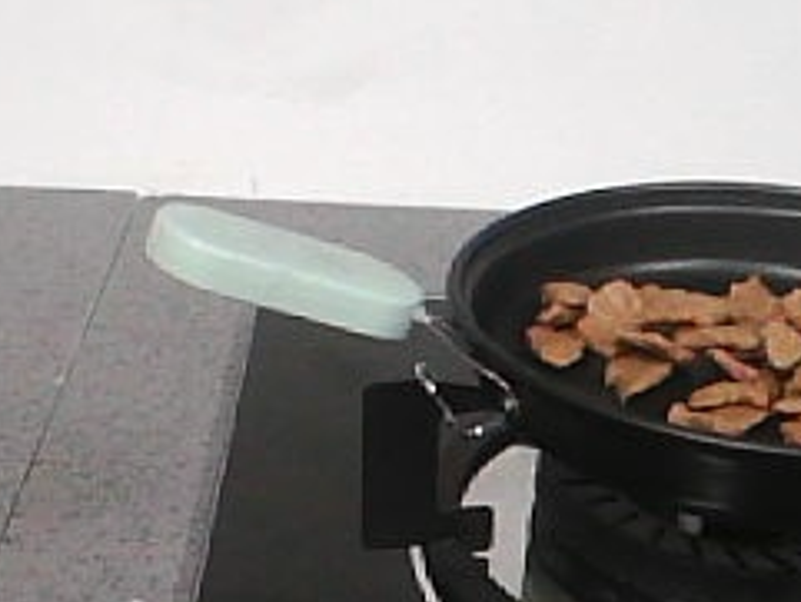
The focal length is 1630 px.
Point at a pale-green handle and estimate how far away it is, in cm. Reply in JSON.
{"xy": [244, 257], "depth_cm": 35.5}
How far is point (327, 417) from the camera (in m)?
0.535
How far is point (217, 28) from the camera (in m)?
0.659
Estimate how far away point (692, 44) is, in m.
0.658
